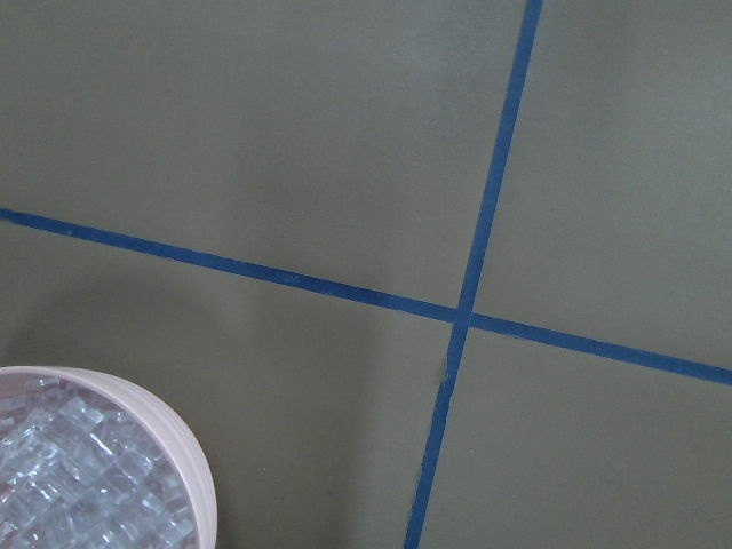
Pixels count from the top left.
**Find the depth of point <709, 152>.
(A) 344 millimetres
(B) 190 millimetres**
A

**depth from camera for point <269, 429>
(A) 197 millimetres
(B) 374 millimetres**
B

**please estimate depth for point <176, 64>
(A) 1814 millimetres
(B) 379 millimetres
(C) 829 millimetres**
B

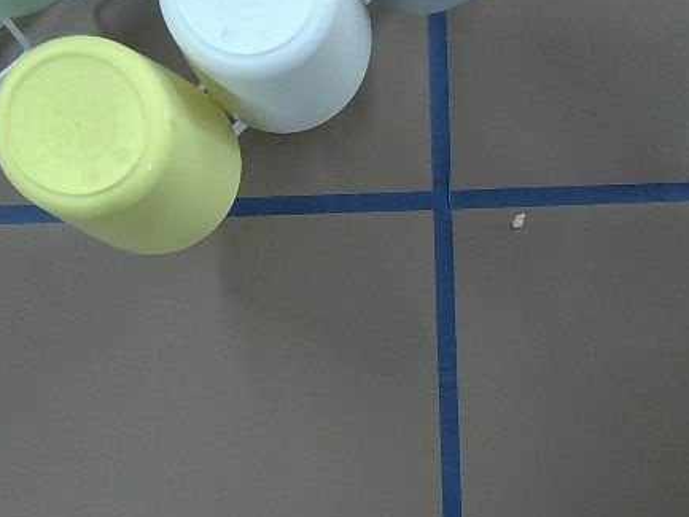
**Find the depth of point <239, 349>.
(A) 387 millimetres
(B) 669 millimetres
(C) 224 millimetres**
A

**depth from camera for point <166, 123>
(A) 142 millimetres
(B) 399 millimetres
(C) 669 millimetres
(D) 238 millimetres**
D

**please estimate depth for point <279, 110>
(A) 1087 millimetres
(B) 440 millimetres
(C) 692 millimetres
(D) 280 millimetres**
D

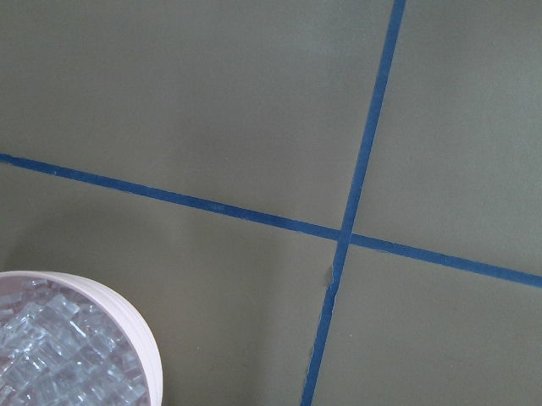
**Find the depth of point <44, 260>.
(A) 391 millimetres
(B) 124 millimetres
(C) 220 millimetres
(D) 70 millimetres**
A

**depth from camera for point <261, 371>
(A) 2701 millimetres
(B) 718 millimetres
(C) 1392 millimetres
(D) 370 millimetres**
D

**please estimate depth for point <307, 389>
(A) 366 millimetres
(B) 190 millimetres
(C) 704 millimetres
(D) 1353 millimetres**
A

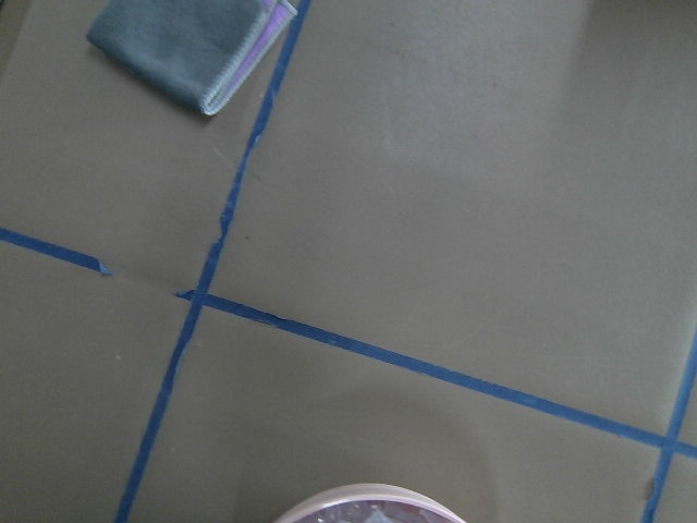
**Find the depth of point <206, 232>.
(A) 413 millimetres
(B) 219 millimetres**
A

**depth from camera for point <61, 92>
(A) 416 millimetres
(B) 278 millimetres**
A

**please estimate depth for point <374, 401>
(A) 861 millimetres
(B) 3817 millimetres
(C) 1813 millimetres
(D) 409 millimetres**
D

